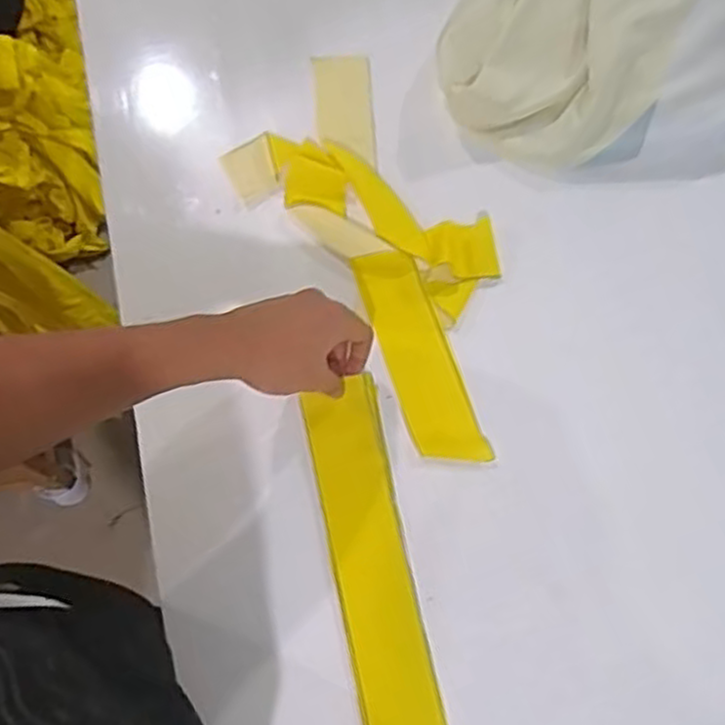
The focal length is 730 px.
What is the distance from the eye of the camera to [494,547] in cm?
62.1

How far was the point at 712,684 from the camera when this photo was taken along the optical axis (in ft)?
1.86

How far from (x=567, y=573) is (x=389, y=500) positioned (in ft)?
0.54

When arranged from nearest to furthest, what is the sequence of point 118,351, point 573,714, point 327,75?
point 118,351, point 573,714, point 327,75

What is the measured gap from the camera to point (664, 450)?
632 mm

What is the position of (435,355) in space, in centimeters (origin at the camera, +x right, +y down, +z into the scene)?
(6.9, -0.6, 68.2)

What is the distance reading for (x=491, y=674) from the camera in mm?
593

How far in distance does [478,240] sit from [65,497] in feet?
3.56

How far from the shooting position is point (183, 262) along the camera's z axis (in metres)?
0.71

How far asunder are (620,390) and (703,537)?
145 millimetres

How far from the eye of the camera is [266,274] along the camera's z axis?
0.71 metres

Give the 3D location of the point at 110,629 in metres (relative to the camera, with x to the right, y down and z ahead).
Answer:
(-0.162, 0.173, 0.474)

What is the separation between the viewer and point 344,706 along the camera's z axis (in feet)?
1.96

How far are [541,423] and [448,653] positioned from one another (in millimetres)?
216

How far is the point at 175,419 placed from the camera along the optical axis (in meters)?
0.66

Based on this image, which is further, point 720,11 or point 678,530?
point 720,11

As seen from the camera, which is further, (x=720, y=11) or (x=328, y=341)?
(x=720, y=11)

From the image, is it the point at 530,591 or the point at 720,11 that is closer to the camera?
the point at 530,591

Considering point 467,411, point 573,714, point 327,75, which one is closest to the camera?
point 573,714

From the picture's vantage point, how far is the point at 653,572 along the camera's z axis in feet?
1.98

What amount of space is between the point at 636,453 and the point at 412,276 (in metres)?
0.26

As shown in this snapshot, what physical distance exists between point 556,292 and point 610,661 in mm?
335

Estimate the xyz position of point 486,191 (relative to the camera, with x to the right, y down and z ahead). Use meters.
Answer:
(0.124, -0.169, 0.737)
